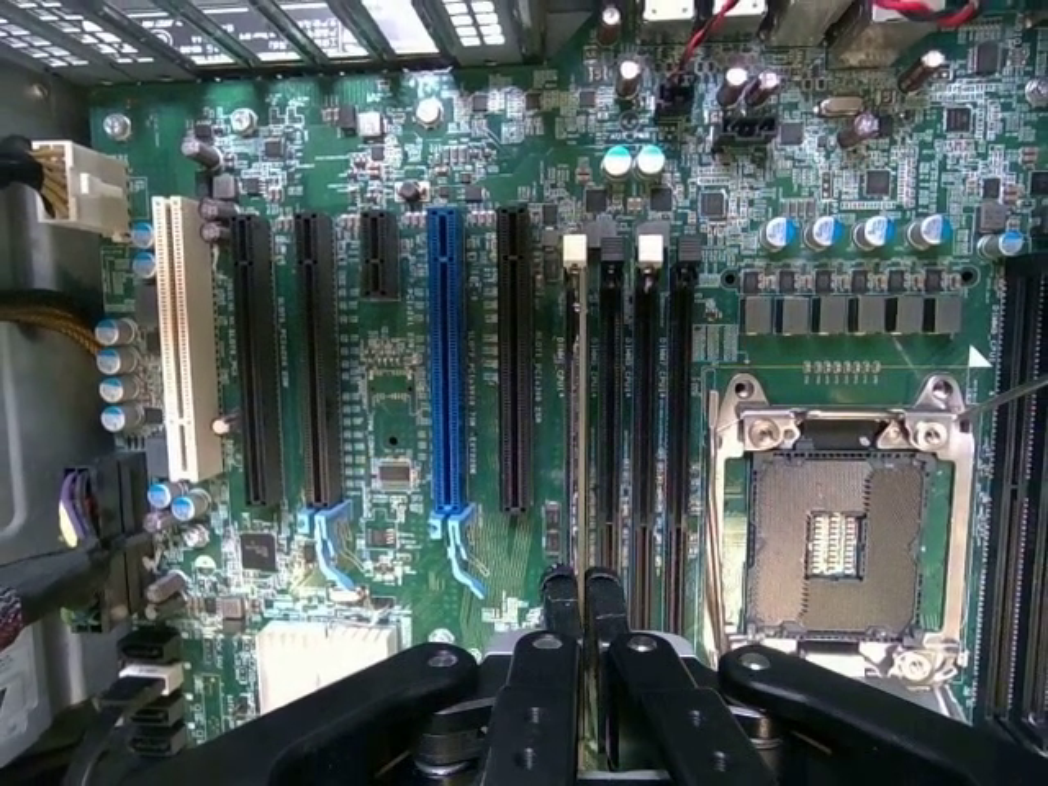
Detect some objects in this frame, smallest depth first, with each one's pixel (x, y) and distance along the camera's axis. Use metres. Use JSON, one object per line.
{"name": "white power connector", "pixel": [97, 185], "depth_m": 0.188}
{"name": "green motherboard", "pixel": [554, 293], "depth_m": 0.195}

